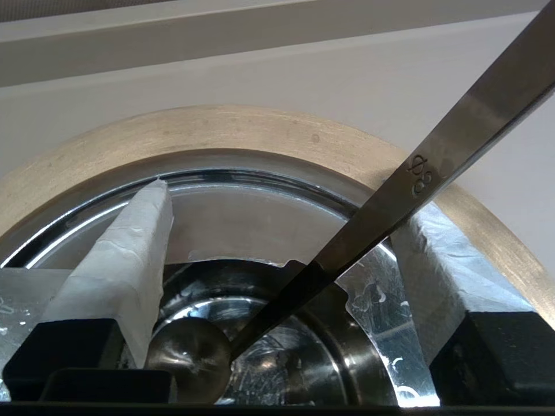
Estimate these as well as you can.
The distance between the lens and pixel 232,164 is 7.4 inches.
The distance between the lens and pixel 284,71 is 9.3 inches.
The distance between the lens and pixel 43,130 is 8.2 inches.
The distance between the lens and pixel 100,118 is 8.5 inches.
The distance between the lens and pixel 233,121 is 7.9 inches.
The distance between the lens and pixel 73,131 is 8.3 inches.
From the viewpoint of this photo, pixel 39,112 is 8.5 inches away.
